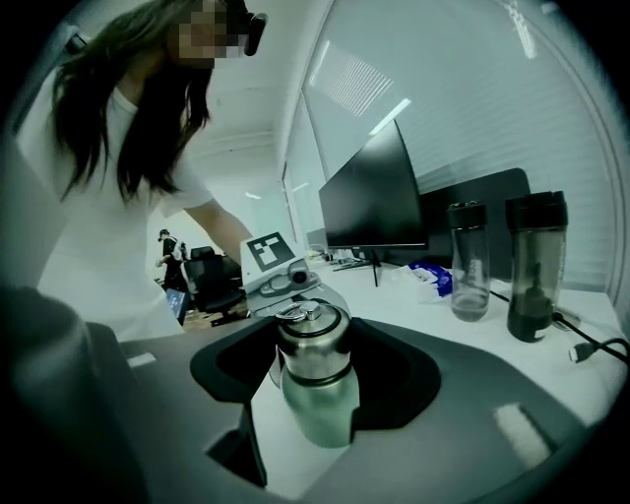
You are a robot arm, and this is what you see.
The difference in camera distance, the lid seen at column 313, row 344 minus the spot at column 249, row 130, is -2.394m.
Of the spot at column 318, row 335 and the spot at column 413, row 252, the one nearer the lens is the spot at column 318, row 335.
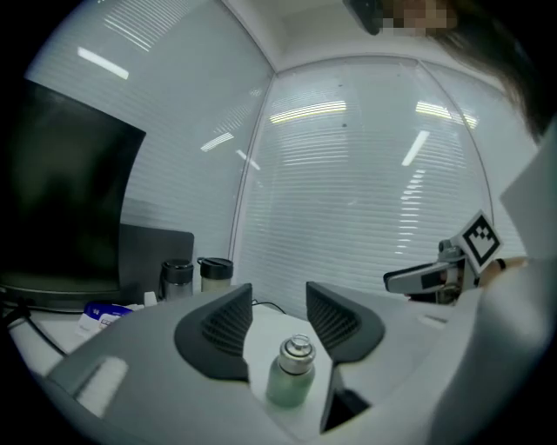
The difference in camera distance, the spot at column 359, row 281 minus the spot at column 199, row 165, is -0.077m.
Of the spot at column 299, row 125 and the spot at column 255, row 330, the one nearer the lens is the spot at column 255, row 330.
